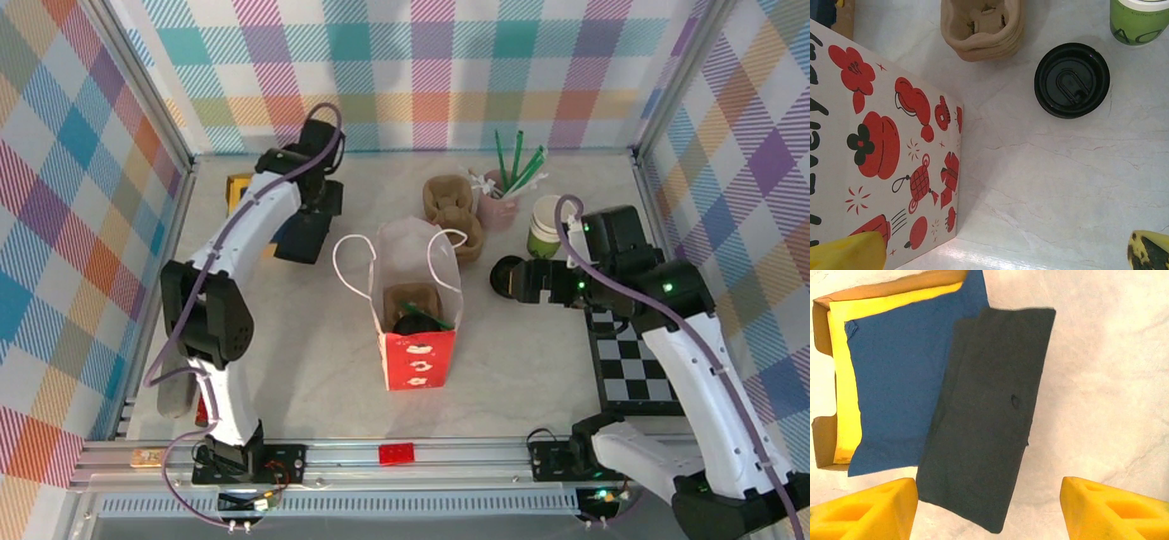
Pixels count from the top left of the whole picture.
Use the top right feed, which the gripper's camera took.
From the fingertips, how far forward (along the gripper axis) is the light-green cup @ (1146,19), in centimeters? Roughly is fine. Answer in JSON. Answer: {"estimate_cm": 21}
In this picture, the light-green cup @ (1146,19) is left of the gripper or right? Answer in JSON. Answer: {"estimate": "right"}
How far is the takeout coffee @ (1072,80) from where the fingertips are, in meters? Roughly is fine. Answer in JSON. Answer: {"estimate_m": 0.27}
